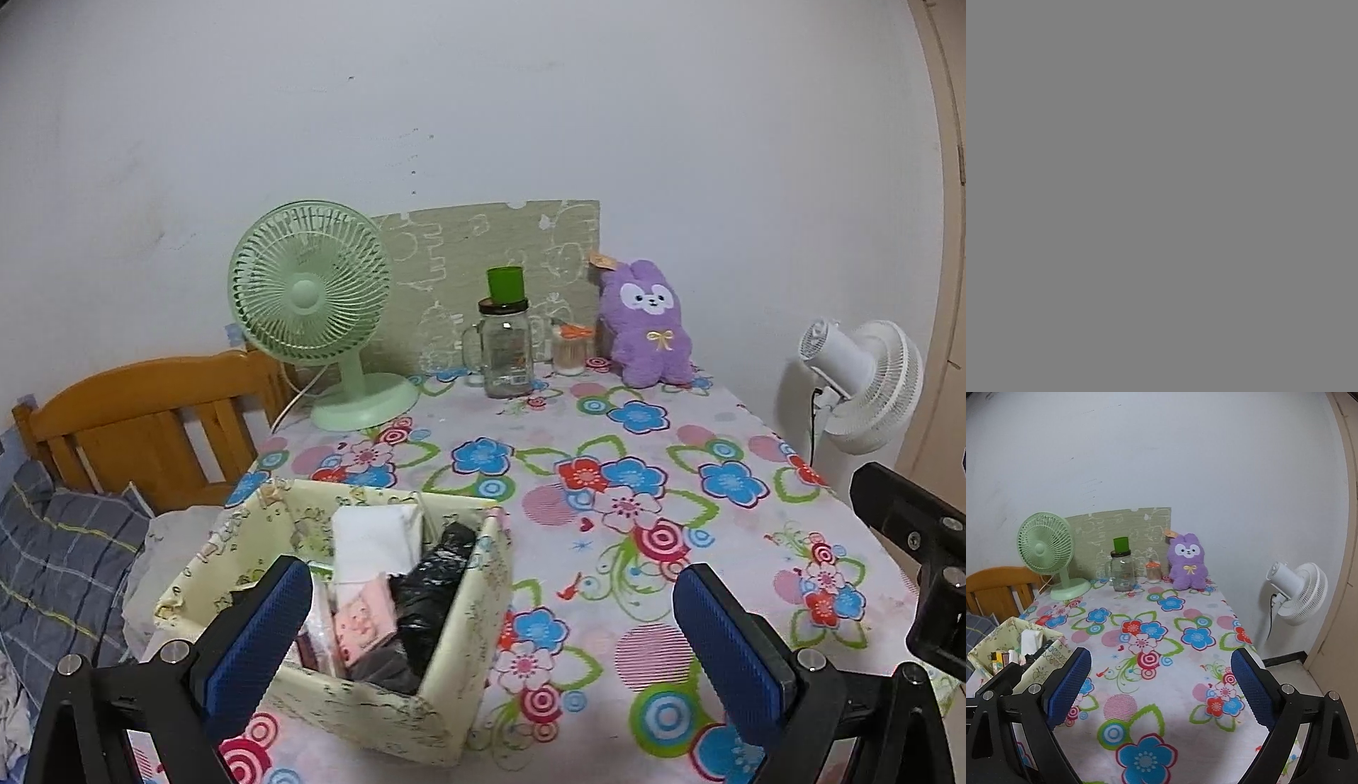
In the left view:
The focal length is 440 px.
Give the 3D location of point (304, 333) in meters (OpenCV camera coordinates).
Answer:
(-0.218, -0.076, 0.502)

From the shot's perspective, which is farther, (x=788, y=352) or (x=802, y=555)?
(x=788, y=352)

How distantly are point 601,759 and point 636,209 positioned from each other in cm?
75.1

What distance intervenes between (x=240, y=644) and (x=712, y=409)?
2.021ft

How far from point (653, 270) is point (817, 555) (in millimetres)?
528

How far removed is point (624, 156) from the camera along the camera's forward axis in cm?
63.5

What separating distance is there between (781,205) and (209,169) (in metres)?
1.069

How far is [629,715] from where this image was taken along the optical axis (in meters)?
0.206

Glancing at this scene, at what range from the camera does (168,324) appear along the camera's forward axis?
68.5cm

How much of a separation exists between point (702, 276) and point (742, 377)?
0.246 metres

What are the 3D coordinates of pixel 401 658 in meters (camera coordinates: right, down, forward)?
(-0.049, 0.155, 0.220)

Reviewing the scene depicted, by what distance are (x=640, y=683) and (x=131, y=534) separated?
948mm

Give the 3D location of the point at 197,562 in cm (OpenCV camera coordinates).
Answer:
(-19.7, 11.1, 23.5)

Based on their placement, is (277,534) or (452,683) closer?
(452,683)

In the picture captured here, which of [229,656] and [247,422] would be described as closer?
[229,656]

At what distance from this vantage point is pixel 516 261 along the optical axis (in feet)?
2.318

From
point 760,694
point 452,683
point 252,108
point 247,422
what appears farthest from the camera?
point 247,422

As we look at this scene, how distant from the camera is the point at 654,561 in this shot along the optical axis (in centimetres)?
32.7

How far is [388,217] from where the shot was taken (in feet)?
2.180

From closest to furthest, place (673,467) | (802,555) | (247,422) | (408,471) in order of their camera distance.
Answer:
(802,555) < (673,467) < (408,471) < (247,422)

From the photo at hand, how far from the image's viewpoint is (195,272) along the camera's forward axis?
0.655 metres

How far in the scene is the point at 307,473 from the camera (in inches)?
20.02

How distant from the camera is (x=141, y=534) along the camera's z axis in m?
0.669
